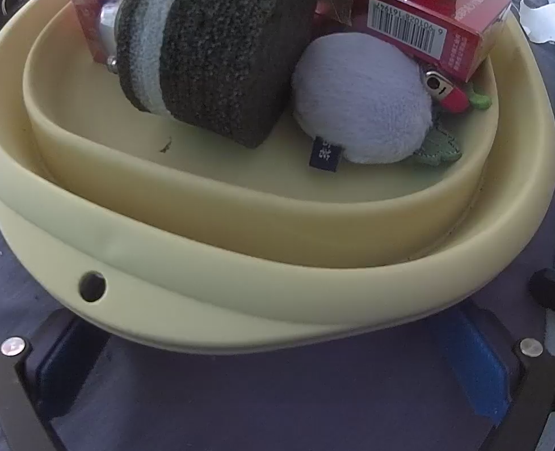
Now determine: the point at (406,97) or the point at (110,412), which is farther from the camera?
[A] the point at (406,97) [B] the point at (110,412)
[A]

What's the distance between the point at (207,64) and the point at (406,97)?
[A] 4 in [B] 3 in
[B]

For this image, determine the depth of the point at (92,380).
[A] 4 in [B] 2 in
[A]

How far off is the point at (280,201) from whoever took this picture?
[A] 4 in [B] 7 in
[A]

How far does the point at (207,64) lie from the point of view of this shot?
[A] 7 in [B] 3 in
[B]

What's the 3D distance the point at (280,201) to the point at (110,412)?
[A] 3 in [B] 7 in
[A]

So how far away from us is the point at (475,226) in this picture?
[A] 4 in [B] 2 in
[A]

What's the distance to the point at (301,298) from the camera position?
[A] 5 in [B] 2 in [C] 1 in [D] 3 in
[D]

